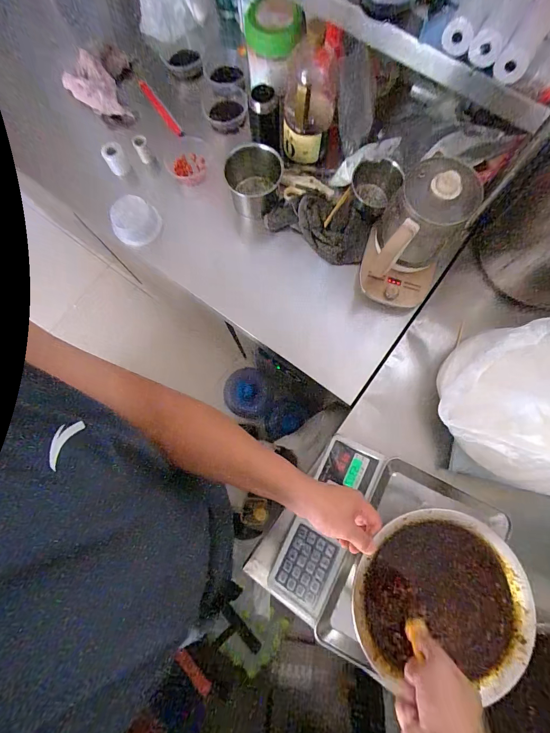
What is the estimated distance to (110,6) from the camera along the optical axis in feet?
4.118

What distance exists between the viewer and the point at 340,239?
80.0cm

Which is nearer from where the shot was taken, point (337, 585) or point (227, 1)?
point (337, 585)

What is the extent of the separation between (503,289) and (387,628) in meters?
0.741

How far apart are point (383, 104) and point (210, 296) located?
68.8 centimetres

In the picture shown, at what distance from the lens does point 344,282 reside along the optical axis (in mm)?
861

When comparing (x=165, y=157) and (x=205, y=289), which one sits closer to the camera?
(x=165, y=157)

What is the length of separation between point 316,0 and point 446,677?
3.513 ft

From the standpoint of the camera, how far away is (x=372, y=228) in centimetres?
76.9

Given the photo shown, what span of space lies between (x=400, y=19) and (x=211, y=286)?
0.734m

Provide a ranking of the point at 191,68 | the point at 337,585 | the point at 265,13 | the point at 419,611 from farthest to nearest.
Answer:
1. the point at 191,68
2. the point at 265,13
3. the point at 337,585
4. the point at 419,611

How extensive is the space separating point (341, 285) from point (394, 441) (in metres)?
0.413

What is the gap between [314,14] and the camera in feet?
2.185

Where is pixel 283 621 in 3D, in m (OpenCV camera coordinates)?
(0.034, 1.005, 1.309)

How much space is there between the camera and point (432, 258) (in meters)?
0.703

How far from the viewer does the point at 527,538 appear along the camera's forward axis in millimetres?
796

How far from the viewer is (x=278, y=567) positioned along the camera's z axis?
25.18 inches

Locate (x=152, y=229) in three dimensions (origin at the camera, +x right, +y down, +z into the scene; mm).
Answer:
(-304, -339, 821)

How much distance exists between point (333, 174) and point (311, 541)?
0.841 m

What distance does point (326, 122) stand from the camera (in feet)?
2.730

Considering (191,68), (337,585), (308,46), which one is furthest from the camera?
(191,68)

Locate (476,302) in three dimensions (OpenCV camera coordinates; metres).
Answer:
(0.519, -0.165, 0.856)

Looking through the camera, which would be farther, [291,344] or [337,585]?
[291,344]
